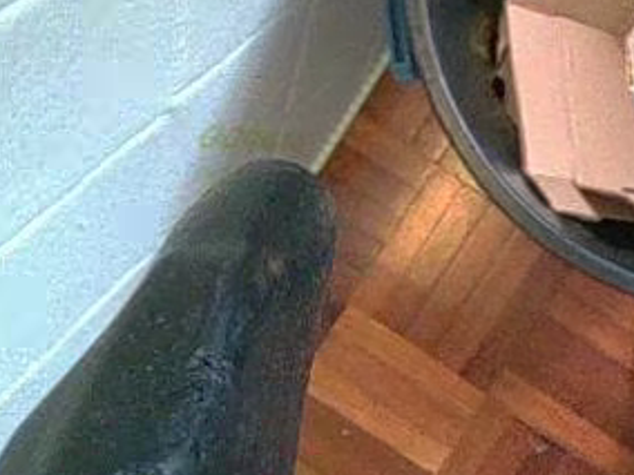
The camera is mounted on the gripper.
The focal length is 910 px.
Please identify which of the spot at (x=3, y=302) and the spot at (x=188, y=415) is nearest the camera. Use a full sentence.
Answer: Between the spot at (x=3, y=302) and the spot at (x=188, y=415), the lens is nearest to the spot at (x=188, y=415).
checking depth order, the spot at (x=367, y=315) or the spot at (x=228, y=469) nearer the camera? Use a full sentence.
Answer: Of the spot at (x=367, y=315) and the spot at (x=228, y=469), the shallower in depth is the spot at (x=228, y=469).
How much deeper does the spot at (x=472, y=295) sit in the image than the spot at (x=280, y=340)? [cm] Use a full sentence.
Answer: Seen from the camera, the spot at (x=472, y=295) lies further off than the spot at (x=280, y=340) by about 57.2 centimetres.
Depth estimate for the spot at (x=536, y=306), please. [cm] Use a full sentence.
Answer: The spot at (x=536, y=306) has a depth from the camera of 64.3 centimetres.
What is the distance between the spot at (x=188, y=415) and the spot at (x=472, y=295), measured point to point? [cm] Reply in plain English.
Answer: Straight-line distance, the spot at (x=188, y=415) to the spot at (x=472, y=295): 60.1 centimetres.
